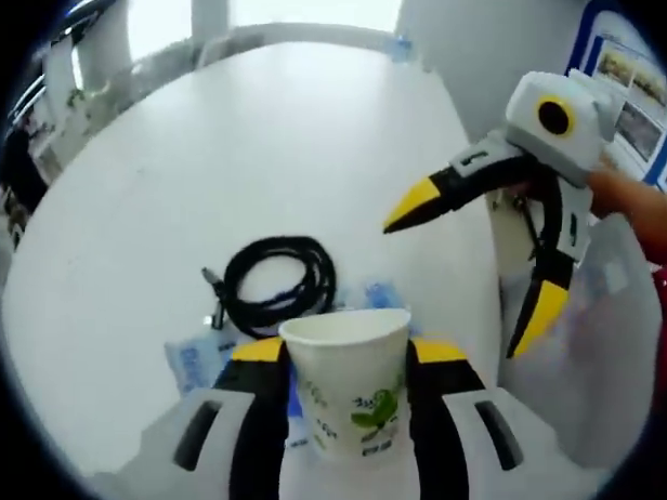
[request] How much further from the camera does pixel (390, 162) appear to be than pixel (410, 240)? Round it.
[reply] Compared with pixel (410, 240), pixel (390, 162) is farther from the lens by 8 centimetres.
[request] the camera and pixel (331, 64) more than 150 centimetres apart? Reply YES or NO.
[reply] NO
[request] Report the depth value at pixel (387, 117). Round it.
[reply] Seen from the camera, pixel (387, 117) lies at a depth of 44 centimetres.
[request] whats closer to the camera pixel (183, 127) or pixel (467, 352)
[reply] The nearer to the camera, of pixel (183, 127) and pixel (467, 352), is pixel (467, 352).
[request] Looking at this photo, what's the depth of pixel (245, 280)? Round it.
[reply] Seen from the camera, pixel (245, 280) lies at a depth of 21 centimetres.
[request] What distance separates pixel (390, 162) from pixel (467, 352)? Round it.
[reply] The direct distance between pixel (390, 162) and pixel (467, 352) works out to 29 centimetres.
[request] distance from pixel (245, 280) to pixel (331, 64)? Round it.
[reply] The vector from pixel (245, 280) to pixel (331, 64) has a length of 95 centimetres.
[request] Report the point-to-point distance between pixel (410, 240) and pixel (183, 127). Round it.
[reply] The actual distance between pixel (410, 240) and pixel (183, 127) is close to 51 centimetres.
